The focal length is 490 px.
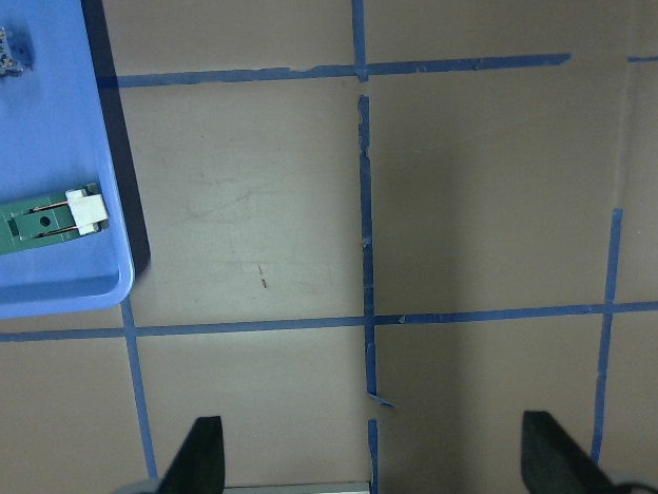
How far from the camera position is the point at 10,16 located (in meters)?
0.42

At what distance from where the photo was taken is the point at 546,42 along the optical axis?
0.43 metres

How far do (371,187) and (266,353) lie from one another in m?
0.20

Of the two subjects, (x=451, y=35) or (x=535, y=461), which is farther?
(x=451, y=35)

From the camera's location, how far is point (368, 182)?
0.46m

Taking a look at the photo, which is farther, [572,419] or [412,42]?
[572,419]

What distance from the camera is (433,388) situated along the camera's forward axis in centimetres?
50.9

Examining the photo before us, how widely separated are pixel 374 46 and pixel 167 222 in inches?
9.79

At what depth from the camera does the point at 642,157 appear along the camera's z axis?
453 mm

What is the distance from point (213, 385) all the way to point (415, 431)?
0.720 ft

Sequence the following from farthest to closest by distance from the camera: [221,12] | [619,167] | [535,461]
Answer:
[619,167]
[221,12]
[535,461]

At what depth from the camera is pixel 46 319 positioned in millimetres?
488

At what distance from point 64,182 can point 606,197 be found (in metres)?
0.51

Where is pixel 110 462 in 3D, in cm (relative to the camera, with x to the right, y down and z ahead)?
(-23.7, 23.4, 52.9)

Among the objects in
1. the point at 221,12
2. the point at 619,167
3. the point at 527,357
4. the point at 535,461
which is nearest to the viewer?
the point at 535,461

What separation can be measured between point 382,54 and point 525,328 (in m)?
0.30

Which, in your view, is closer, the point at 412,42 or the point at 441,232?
the point at 412,42

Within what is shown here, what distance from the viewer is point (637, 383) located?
0.51 m

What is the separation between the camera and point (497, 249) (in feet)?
1.55

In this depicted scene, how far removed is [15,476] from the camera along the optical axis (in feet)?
1.75

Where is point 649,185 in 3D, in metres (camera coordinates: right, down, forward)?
(0.302, -0.058, 0.459)

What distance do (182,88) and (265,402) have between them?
320mm

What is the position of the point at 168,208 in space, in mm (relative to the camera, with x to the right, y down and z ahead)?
(-152, -36, 462)
